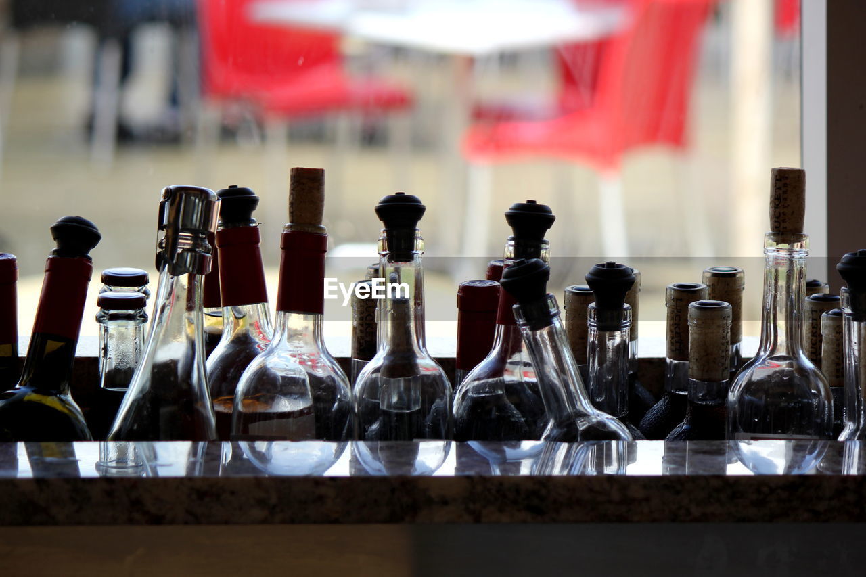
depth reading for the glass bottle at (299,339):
100 centimeters.
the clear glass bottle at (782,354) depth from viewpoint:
103 centimeters.
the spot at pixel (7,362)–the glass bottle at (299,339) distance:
23 centimeters.
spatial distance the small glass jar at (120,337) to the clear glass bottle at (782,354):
50 centimeters.
